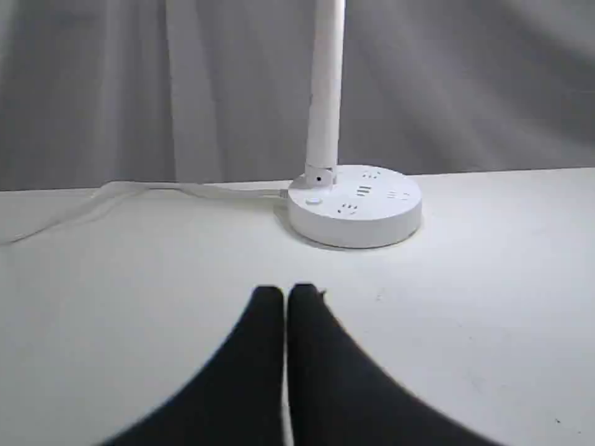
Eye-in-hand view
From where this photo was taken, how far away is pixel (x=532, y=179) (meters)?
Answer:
I'd say 0.704 m.
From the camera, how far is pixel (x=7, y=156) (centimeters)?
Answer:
Roughly 142.2 cm from the viewpoint.
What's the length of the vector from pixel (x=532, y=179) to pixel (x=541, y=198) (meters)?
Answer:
0.054 m
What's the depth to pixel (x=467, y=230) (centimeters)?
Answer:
59.4 cm, roughly.
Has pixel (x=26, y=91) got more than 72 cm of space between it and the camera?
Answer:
yep
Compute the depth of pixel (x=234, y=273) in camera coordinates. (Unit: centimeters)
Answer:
52.6 cm, roughly.
